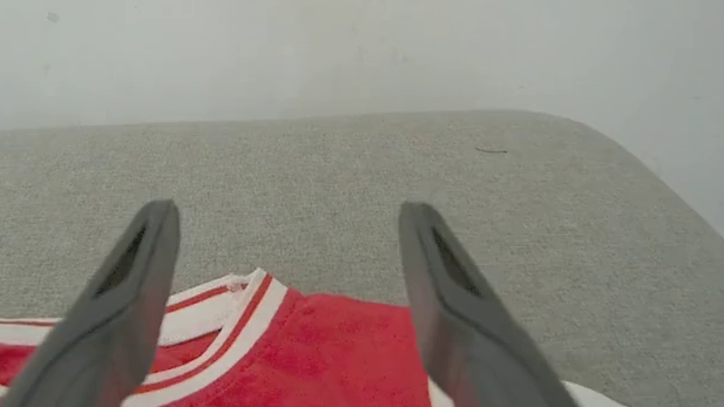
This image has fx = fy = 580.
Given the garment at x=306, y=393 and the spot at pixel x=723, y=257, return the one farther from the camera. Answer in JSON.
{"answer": "spot at pixel x=723, y=257"}
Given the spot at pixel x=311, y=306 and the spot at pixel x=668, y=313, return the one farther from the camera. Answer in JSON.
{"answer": "spot at pixel x=668, y=313"}
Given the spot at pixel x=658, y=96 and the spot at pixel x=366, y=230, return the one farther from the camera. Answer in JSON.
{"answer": "spot at pixel x=658, y=96"}
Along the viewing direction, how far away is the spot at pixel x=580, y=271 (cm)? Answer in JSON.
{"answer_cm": 30.8}
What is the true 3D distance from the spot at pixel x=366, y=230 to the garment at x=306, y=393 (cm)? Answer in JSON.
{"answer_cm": 11.6}
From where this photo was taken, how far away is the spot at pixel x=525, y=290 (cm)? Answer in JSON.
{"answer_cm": 29.0}
